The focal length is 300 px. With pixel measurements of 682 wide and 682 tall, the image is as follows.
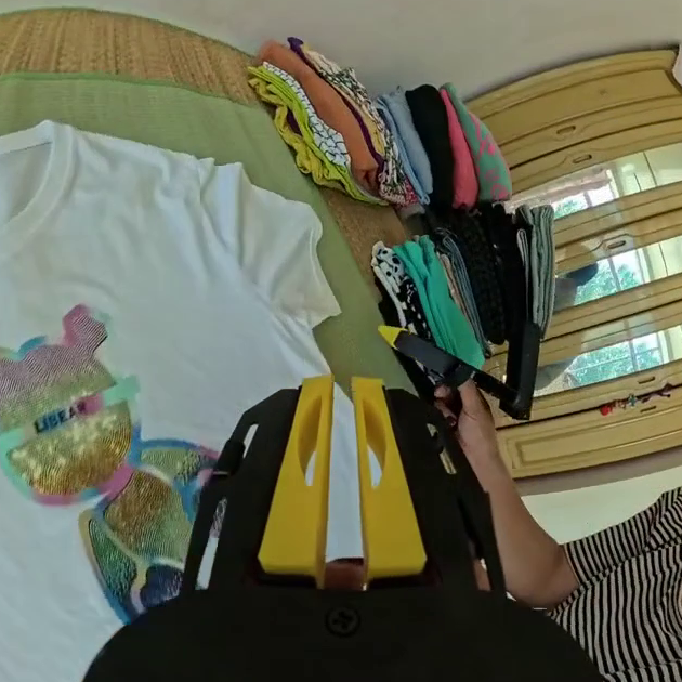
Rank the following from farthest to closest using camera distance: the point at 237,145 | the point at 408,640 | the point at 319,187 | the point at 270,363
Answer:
1. the point at 319,187
2. the point at 237,145
3. the point at 270,363
4. the point at 408,640

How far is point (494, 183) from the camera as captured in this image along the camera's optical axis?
93.4 centimetres

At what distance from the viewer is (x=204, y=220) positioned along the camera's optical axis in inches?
14.34

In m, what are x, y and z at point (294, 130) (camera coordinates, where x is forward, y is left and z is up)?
(0.609, 0.102, 0.484)

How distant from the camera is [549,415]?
1481 mm

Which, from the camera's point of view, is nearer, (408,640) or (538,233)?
(408,640)

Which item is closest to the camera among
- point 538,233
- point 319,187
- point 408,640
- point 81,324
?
point 408,640

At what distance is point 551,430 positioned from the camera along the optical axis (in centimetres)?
148.8

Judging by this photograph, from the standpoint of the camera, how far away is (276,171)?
543 mm

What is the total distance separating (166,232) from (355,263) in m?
0.421

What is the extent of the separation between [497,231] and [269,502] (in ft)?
3.711

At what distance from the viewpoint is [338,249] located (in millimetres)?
624

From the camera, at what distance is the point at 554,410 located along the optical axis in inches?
57.48

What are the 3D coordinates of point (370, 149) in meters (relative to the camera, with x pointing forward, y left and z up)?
(0.605, -0.063, 0.422)

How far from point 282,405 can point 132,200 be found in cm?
34.8

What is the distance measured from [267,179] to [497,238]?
0.798 meters

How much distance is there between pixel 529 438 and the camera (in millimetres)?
1579

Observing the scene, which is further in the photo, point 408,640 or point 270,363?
point 270,363

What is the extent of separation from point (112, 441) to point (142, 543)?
91mm

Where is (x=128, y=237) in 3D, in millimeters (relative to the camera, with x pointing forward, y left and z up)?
(275, 226, 120)

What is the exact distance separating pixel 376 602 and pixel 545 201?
5.684ft

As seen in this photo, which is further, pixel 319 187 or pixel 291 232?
pixel 319 187

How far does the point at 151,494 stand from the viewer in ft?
0.680
